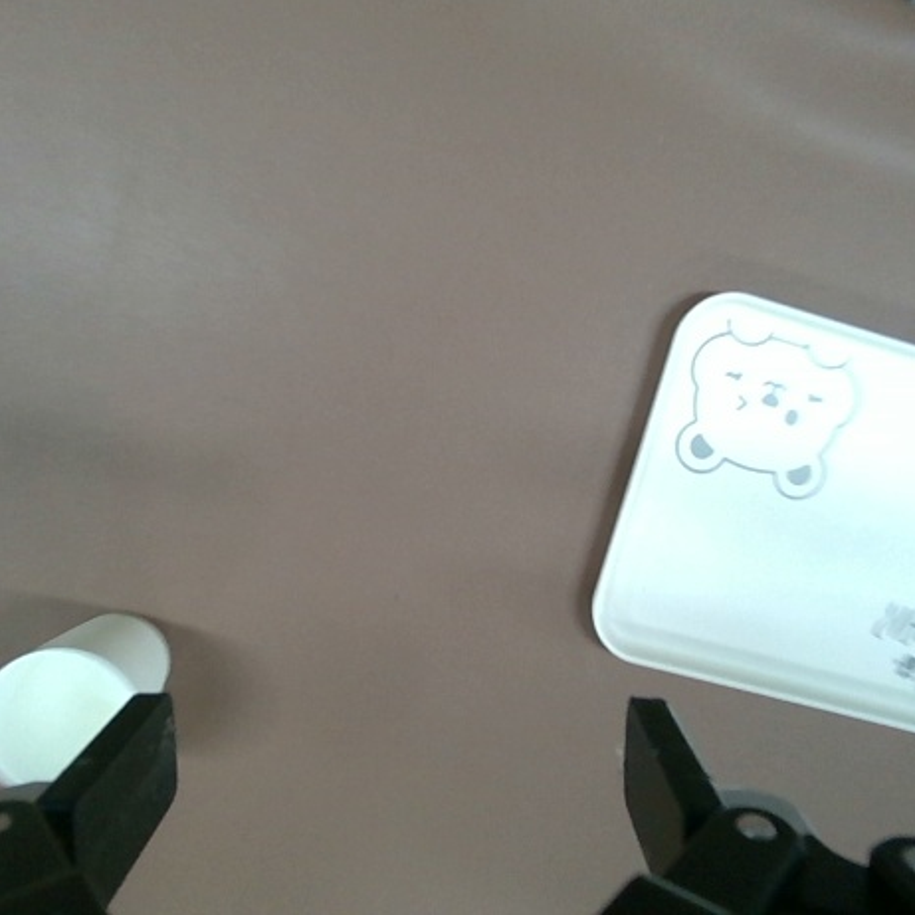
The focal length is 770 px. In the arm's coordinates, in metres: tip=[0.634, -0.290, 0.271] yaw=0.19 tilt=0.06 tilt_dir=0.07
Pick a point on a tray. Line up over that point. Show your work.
Tray: at (844, 539)
Spot straight below the gripper: (404, 510)
Error right in the picture ≈ 0.265 m
Error up in the picture ≈ -0.025 m
Picture right, in the arm's axes = (cos(yaw), sin(yaw)) = (cos(0.19), sin(0.19)) = (0.982, 0.189)
Picture up, in the arm's axes = (-sin(yaw), cos(yaw)) = (-0.189, 0.982)
Move = error right × picture right + error up × picture up = 0.265 × (0.982, 0.189) + (-0.025) × (-0.189, 0.982) = (0.265, 0.026) m
New position = tip + move = (0.634, -0.290) + (0.265, 0.026) = (0.899, -0.264) m
Length of the move = √(0.265² + 0.026²) = 0.266 m
Lined up to begin with (within 0.02 m)? 0.266 ≥ 0.02, so no
